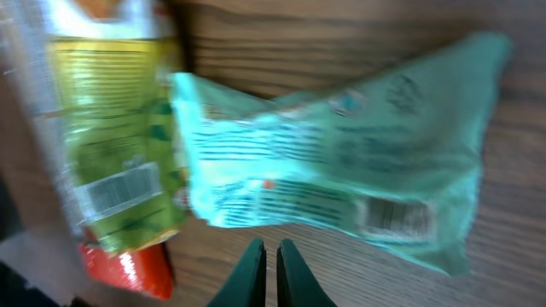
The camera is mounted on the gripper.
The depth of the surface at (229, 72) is 0.144 m.
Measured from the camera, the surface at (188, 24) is 0.146 m away.
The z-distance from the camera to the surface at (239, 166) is 0.122 m.
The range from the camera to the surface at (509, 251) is 0.109 m.
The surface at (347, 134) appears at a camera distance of 0.099 m.
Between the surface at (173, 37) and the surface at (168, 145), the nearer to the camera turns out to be the surface at (173, 37).
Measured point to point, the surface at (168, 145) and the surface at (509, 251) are 0.164 m apart.
